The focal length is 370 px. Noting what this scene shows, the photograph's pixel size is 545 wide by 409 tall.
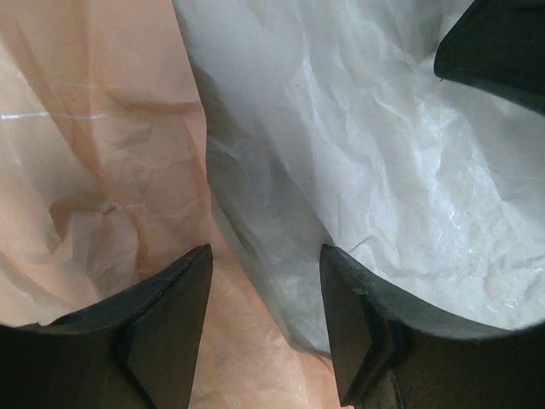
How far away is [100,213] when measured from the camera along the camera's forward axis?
0.449 ft

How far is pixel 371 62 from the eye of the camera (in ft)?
0.477

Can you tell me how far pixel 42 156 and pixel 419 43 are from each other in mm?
150

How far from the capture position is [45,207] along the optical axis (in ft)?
0.436

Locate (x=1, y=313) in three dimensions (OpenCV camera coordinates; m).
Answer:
(-0.106, 0.043, 0.140)

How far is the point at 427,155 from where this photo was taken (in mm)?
153

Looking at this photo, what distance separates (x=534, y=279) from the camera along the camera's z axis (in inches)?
6.57

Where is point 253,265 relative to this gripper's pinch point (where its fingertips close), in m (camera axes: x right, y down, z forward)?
(-0.004, 0.005, 0.004)

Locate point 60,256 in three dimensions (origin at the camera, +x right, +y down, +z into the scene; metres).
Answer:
(-0.080, 0.020, 0.137)

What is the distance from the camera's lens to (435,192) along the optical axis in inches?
6.15

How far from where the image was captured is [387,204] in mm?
155

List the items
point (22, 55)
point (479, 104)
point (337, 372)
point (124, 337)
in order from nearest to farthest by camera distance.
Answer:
point (124, 337), point (337, 372), point (22, 55), point (479, 104)

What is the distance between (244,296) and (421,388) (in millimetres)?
107

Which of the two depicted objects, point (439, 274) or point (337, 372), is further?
point (439, 274)

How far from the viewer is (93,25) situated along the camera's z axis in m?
0.128

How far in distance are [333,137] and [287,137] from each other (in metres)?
0.019

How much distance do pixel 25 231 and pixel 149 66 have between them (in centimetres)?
7.6

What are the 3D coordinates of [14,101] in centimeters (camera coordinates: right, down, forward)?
(-9.2, -3.6, 12.8)

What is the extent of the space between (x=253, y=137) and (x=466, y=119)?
3.50 inches

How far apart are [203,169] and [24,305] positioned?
8.9 centimetres

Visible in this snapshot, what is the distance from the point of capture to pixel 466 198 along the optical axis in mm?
158

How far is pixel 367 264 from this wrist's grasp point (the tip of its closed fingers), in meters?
0.046

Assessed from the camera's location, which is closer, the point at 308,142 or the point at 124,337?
the point at 124,337

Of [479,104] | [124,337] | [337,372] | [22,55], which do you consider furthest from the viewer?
[479,104]

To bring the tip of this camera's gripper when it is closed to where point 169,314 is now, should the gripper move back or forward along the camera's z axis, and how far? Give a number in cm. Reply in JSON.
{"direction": "back", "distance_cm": 6.2}

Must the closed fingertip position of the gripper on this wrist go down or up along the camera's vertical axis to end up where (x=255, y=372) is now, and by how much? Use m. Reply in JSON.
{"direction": "down", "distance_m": 0.054}

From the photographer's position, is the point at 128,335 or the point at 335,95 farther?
the point at 335,95
